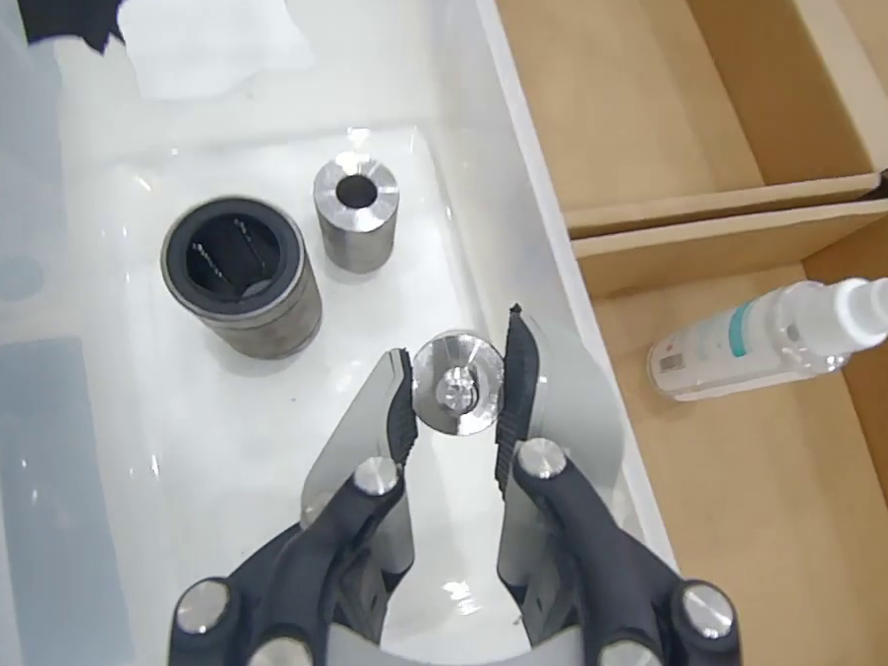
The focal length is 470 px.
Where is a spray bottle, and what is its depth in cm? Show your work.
Pixel: (778, 333)
Edge pixels: (788, 286), (813, 376)
Size in pixels = √((813 - 788)² + (376 - 286)²) = 93 px
Physical size ≈ 3.8 cm
Depth = focal length · physical size / size in pixels = 470 · 3.8 / 93 = 19.2 cm
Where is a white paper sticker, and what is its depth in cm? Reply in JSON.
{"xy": [207, 49], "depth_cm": 19.6}
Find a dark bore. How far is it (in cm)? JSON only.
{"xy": [357, 192], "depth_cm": 21.5}
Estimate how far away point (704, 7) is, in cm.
33.2
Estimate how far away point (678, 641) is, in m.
0.065
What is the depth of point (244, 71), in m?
0.213
